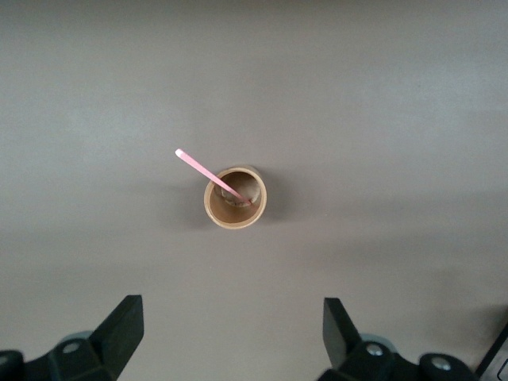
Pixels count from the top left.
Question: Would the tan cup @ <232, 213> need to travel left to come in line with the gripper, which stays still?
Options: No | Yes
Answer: No

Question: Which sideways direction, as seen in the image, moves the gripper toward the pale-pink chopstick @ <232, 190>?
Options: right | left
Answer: left

